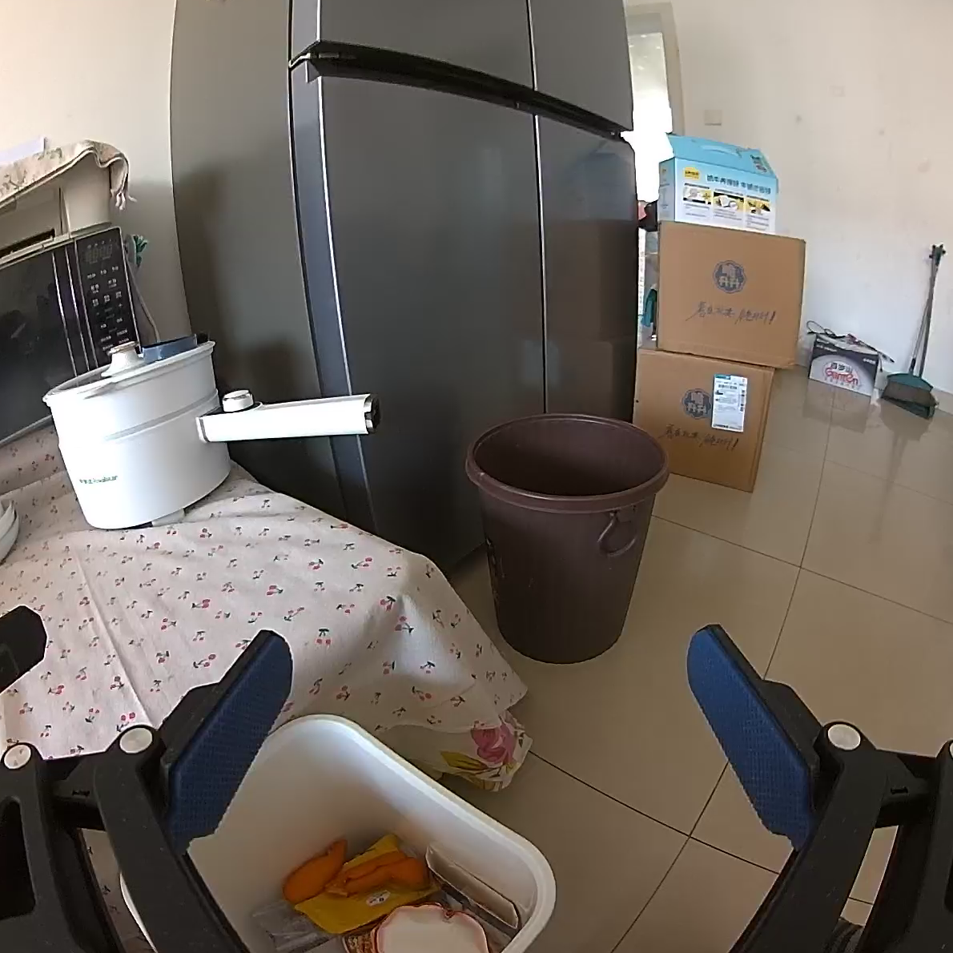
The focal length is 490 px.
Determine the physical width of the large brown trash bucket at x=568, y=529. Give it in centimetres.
About 21.2 cm.
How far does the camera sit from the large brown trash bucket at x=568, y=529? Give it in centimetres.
About 53.5 cm.
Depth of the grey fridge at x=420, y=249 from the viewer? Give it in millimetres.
About 568 mm.
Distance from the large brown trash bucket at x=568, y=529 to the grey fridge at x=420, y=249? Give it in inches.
About 15.5 in.
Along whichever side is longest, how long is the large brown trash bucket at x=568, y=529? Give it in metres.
About 0.356 m.
